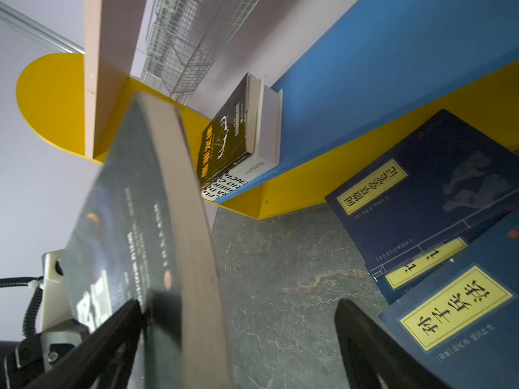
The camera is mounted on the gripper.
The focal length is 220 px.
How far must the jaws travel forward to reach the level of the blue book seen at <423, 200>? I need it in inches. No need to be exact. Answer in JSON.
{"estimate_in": 7}
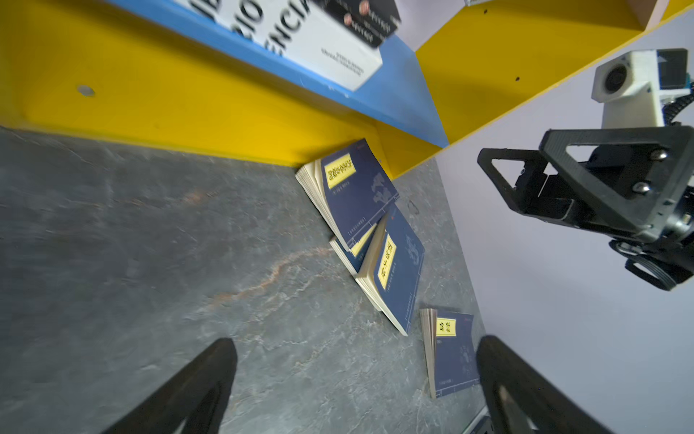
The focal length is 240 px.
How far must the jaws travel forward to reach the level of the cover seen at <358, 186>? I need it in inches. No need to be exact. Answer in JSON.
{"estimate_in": 13}
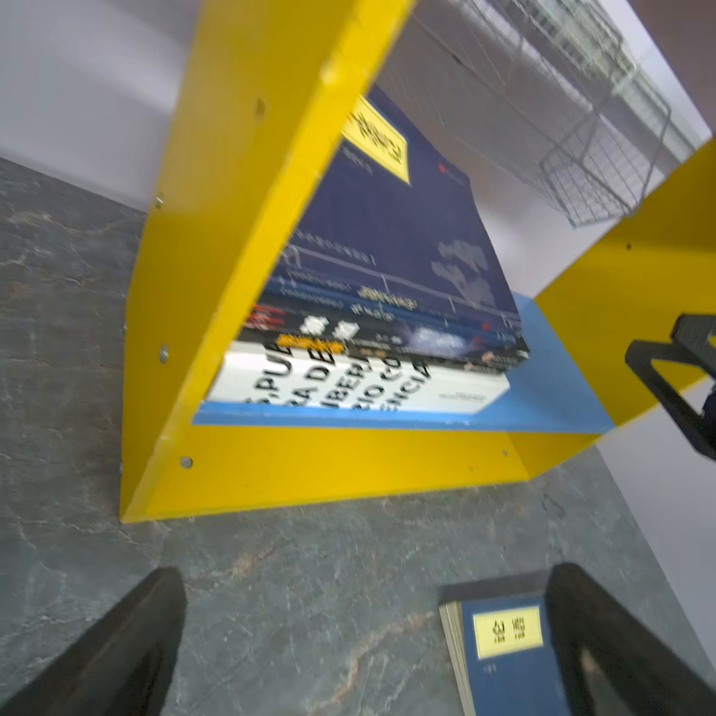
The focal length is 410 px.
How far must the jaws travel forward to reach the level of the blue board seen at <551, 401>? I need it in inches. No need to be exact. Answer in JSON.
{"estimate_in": 12}
